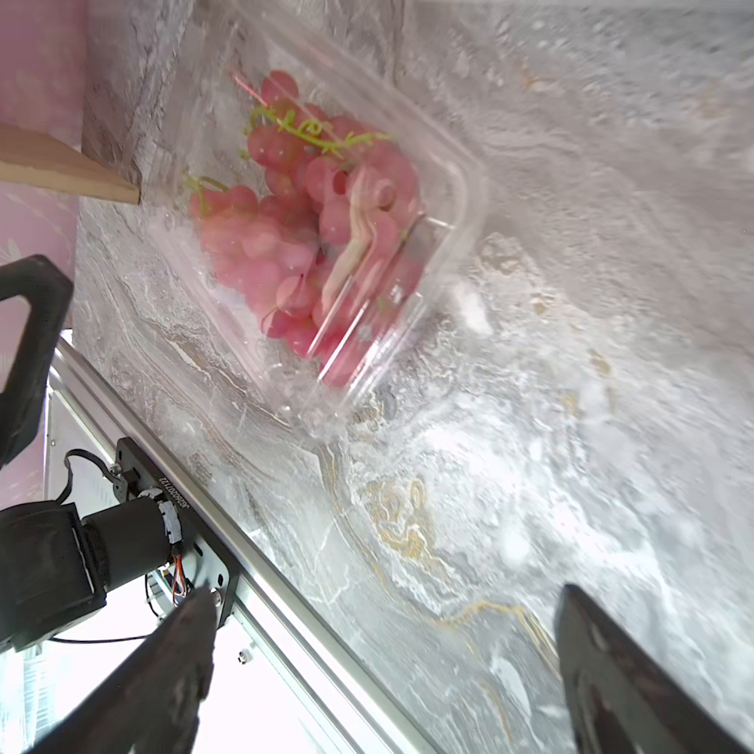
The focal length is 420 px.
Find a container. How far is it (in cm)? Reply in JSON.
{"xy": [313, 273], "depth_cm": 20.5}
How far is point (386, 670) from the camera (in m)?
0.266
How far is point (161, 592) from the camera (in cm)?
43.2
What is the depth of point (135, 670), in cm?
7.1
